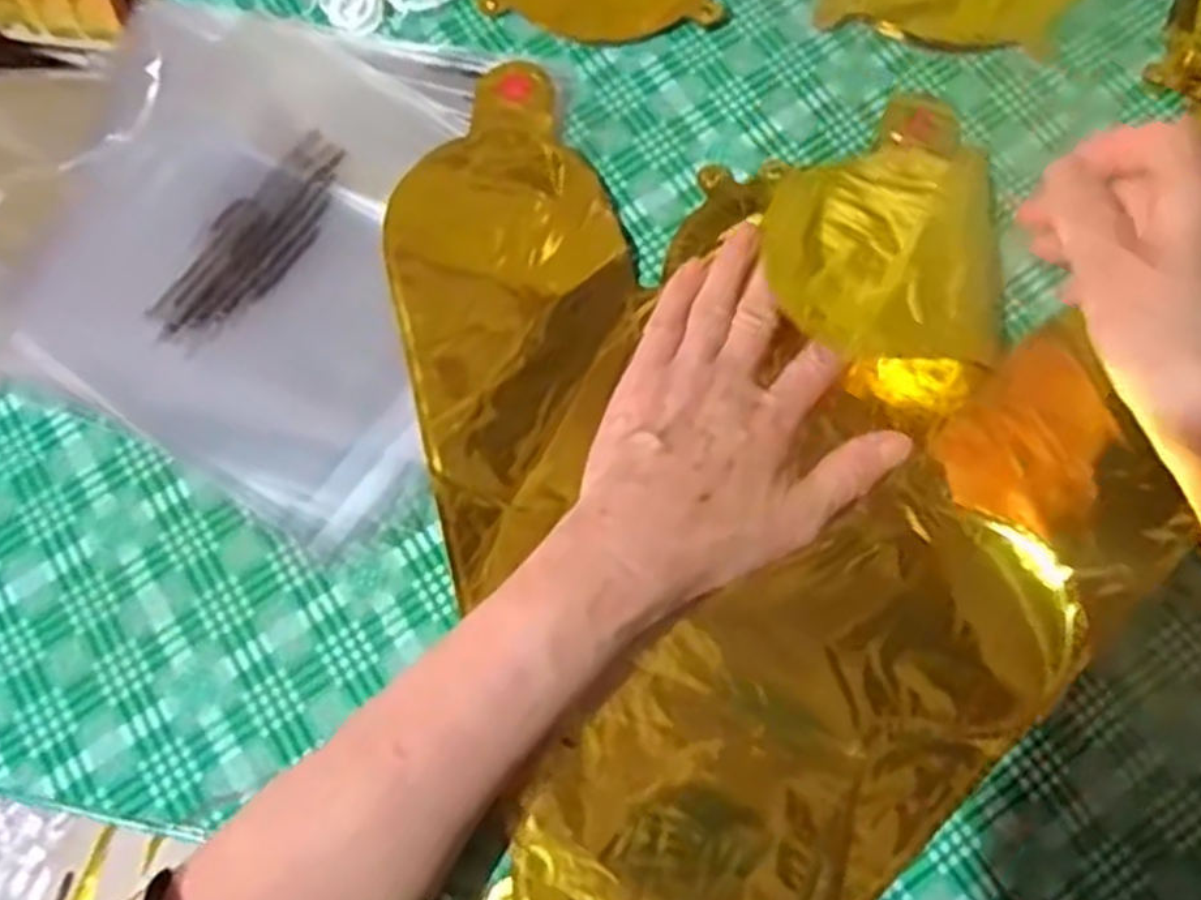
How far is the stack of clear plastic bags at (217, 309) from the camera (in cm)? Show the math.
Edges: (402, 45), (299, 541)
Actual size ≈ 23.4 cm
Apparent size = √((402 - 299)² + (541 - 45)²) = 507 px
Focal length ≈ 1020 px
Distance = focal length · actual size / apparent size = 1020 · 23.4 / 507 = 47.1 cm
